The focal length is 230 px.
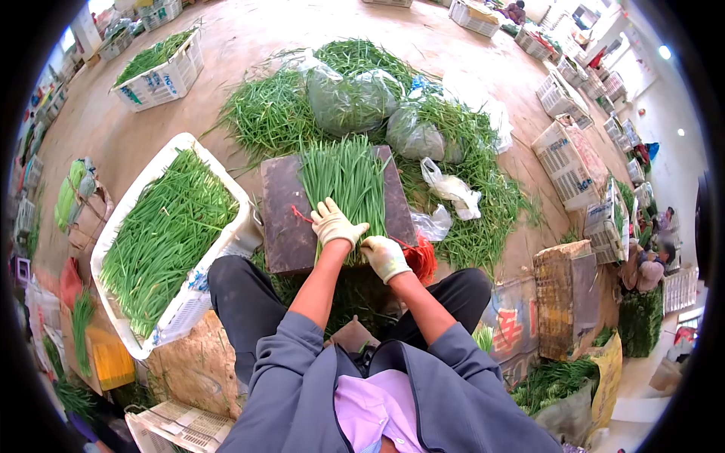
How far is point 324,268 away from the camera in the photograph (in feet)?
1.54

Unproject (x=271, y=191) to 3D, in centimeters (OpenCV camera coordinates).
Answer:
(-27.4, -11.2, 67.2)

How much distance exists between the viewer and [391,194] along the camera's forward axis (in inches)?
28.65

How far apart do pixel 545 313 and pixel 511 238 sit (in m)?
0.49

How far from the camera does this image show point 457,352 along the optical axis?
0.37 m

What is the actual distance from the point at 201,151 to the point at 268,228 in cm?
35.9

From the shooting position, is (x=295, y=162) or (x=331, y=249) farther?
(x=295, y=162)

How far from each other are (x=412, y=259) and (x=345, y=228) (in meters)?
0.27

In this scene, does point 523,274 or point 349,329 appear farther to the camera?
point 523,274

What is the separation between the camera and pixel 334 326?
2.626 ft

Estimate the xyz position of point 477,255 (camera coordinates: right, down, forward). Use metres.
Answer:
(0.547, 0.129, 0.977)

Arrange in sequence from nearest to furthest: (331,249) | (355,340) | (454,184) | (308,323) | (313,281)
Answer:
(308,323)
(313,281)
(331,249)
(355,340)
(454,184)

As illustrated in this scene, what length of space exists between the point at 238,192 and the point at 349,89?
1.987 feet

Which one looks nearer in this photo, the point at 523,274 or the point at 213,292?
the point at 213,292

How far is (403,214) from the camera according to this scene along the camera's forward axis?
71.7 cm

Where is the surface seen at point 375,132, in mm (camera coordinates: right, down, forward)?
(74, -453, 1030)

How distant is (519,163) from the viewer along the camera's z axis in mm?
1232

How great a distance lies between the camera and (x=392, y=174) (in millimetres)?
748

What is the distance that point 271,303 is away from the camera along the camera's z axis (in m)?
0.47

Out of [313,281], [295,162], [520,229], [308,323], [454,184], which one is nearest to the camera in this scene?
[308,323]

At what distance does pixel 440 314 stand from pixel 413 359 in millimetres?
143

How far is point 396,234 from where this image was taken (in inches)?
26.93

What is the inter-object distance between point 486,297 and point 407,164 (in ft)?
2.40
